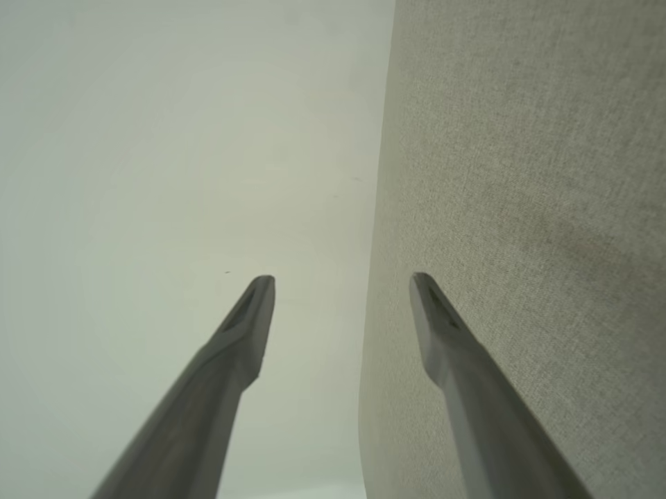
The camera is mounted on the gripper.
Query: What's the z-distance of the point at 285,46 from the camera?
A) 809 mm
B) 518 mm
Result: B
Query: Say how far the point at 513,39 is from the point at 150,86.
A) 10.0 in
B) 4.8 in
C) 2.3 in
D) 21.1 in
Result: D
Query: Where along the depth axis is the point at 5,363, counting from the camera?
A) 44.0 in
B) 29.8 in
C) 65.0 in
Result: B
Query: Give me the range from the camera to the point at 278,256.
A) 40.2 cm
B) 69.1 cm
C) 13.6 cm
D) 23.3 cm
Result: B
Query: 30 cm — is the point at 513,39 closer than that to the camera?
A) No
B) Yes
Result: B
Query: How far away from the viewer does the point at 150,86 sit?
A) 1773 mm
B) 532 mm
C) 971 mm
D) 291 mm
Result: B
